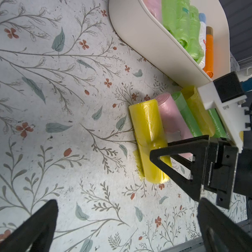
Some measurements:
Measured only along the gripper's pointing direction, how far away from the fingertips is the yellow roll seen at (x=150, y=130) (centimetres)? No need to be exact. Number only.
13
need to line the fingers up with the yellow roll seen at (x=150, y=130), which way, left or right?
right
